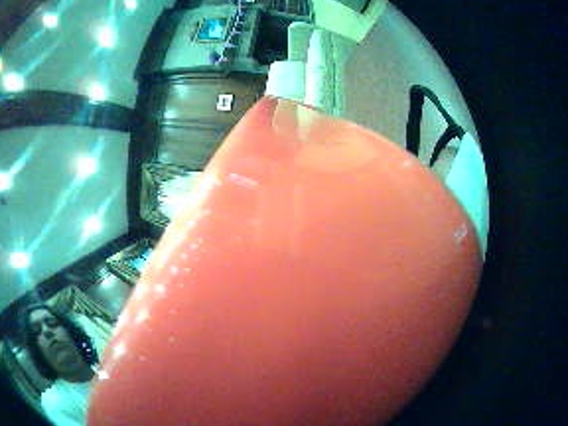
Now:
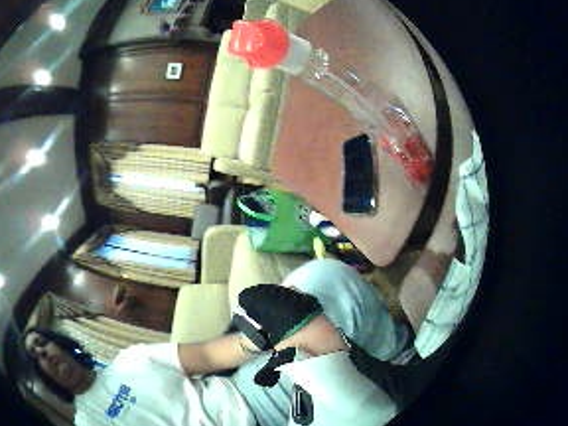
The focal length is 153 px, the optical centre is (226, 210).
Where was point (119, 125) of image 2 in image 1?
[170, 149]
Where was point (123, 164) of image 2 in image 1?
[171, 186]
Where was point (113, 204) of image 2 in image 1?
[156, 221]
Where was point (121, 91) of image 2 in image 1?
[174, 118]
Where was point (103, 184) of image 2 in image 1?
[149, 201]
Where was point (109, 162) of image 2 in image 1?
[158, 183]
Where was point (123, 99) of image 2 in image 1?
[176, 125]
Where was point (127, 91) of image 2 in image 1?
[180, 118]
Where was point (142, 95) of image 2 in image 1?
[194, 124]
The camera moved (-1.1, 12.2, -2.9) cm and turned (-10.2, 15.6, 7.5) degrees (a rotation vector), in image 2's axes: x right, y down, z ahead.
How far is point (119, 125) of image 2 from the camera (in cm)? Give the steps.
Match in image 1: (170, 149)
Lens distortion: too large to triangulate
Estimated depth ≈ 265.9 cm
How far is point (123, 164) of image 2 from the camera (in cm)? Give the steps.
Match in image 1: (171, 186)
Lens distortion: too large to triangulate
Estimated depth ≈ 287.5 cm
